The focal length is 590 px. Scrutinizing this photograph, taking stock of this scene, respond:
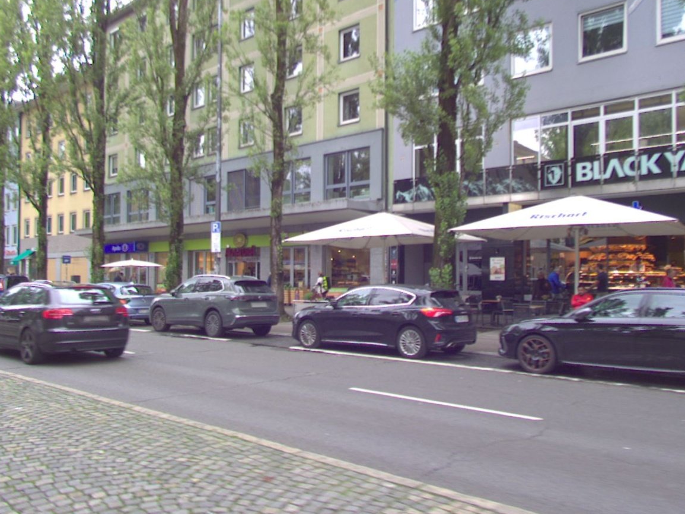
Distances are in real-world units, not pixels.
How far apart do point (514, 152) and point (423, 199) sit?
371 centimetres

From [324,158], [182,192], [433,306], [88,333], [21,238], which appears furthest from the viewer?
[21,238]

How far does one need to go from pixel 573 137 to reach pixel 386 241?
35.7 feet

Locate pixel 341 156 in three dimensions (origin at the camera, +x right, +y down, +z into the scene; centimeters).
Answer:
(-5, -451, 2742)

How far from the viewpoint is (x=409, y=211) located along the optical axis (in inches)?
910

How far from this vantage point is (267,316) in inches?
613

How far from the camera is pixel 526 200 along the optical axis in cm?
2006

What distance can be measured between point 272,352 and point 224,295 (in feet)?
10.1

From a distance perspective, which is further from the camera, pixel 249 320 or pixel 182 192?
pixel 182 192

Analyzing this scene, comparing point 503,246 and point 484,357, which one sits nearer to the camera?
point 484,357

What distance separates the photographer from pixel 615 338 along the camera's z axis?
908 centimetres

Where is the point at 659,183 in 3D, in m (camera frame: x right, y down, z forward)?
(9.18, -2.08, 17.39)

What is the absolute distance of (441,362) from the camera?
11345 mm

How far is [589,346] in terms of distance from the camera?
933cm

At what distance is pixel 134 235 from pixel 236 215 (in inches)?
429

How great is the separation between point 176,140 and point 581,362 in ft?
70.7

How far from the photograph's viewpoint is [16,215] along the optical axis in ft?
173

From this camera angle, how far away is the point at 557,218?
14815 millimetres

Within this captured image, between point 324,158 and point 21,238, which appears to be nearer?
point 324,158

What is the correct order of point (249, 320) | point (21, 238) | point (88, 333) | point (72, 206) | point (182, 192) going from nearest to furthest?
point (88, 333) < point (249, 320) < point (182, 192) < point (72, 206) < point (21, 238)

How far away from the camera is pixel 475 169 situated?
675 inches

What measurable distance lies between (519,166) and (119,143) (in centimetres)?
3010

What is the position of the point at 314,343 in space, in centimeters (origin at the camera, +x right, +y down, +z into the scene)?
(-62, 189, 1319)
